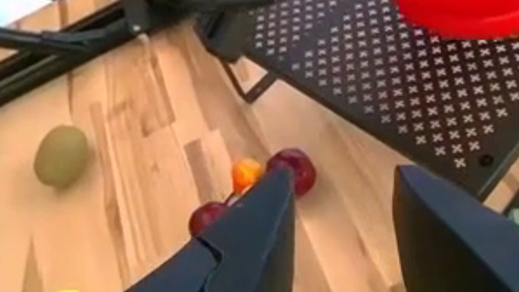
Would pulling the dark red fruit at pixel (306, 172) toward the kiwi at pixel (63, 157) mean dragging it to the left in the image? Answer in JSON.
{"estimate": "yes"}
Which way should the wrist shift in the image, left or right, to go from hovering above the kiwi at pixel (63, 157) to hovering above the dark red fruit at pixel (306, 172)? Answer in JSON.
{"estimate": "right"}
